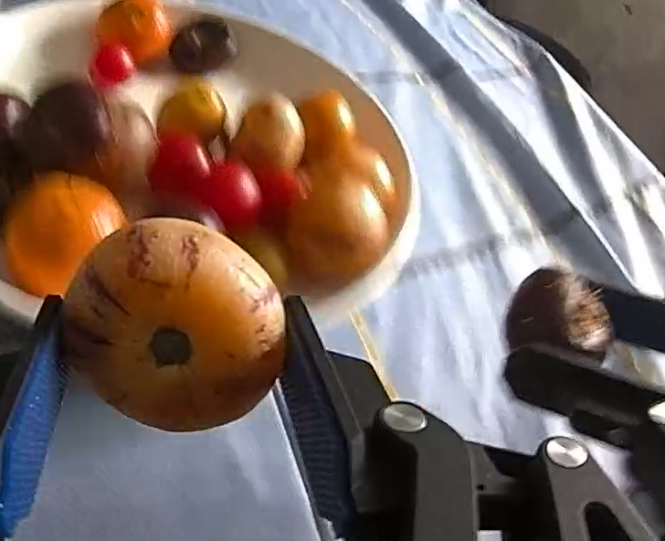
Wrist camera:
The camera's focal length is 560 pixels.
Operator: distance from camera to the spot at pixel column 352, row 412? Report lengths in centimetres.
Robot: Approximately 9.1 centimetres.
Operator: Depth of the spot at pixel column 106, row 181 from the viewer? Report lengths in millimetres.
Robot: Approximately 210 millimetres.
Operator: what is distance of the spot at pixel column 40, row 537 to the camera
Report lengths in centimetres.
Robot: Approximately 15.3 centimetres.
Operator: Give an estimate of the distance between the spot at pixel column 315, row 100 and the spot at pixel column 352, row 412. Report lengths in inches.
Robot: Approximately 8.7 inches.
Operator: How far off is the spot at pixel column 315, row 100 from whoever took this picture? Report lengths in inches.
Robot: Approximately 11.1 inches.
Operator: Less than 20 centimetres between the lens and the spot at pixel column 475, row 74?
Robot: No.
